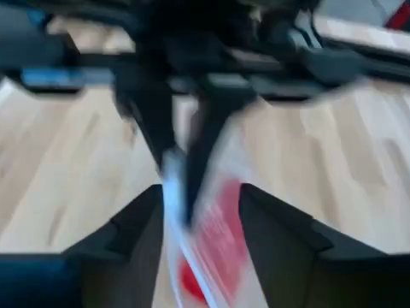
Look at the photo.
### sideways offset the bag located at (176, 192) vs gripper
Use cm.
1.1 centimetres left

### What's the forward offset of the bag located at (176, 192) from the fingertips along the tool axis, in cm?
~3.2 centimetres

